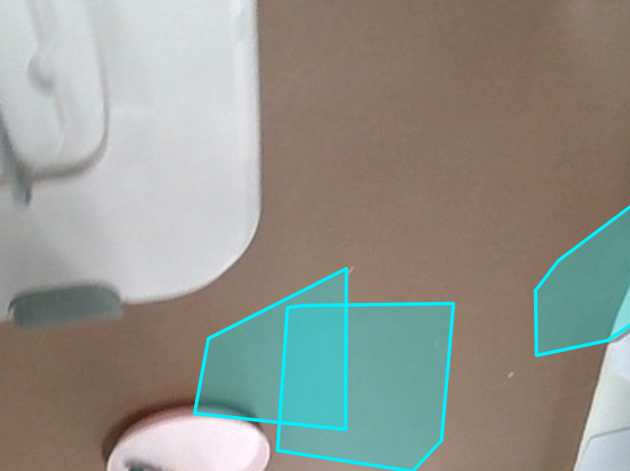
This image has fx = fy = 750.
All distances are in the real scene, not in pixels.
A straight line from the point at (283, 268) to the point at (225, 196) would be 10.8 inches long.
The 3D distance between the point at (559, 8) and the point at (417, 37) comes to 4.1 inches.
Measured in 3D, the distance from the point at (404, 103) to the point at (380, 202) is 3.8 inches.
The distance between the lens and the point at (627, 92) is 24.5 inches.
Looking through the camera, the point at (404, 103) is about 22.8 inches away.
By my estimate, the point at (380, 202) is 25.3 inches from the camera.
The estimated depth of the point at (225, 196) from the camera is 15.8 inches.
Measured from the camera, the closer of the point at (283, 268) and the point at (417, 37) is the point at (417, 37).
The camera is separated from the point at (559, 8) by 21.8 inches.
